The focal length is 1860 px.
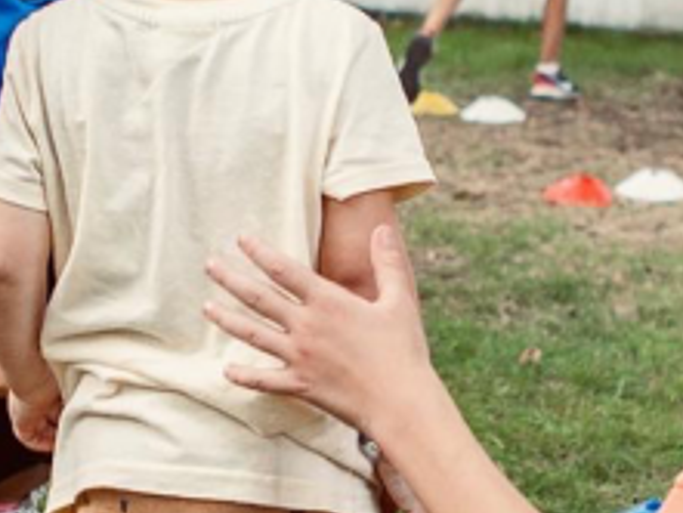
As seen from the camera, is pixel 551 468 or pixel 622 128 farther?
pixel 622 128

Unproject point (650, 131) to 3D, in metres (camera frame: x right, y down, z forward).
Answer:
(1.20, -0.49, 7.27)

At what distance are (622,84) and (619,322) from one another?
4.10 meters

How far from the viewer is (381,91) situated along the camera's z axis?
5.36 feet

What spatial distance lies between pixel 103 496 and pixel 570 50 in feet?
26.4

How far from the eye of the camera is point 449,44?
9.42 metres

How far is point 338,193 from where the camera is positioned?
5.30 feet

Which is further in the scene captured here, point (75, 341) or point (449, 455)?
point (75, 341)

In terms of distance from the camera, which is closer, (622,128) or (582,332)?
(582,332)

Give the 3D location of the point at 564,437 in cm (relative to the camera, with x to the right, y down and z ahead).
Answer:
(44, 35, 365)

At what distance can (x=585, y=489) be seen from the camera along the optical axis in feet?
11.2

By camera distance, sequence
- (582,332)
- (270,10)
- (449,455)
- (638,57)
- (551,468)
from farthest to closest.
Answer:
(638,57)
(582,332)
(551,468)
(270,10)
(449,455)

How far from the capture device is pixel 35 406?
187cm

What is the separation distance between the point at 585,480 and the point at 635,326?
3.52ft

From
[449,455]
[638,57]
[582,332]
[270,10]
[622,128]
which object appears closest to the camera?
[449,455]

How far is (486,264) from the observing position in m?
5.03

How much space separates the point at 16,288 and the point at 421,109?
5.87 meters

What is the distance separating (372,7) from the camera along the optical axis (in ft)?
36.2

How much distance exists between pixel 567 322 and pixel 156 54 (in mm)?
2989

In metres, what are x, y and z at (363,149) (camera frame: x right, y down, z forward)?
(0.02, -0.09, 1.61)

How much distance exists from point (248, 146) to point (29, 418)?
0.44 metres

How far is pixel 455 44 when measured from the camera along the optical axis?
30.9 feet

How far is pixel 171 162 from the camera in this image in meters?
1.63
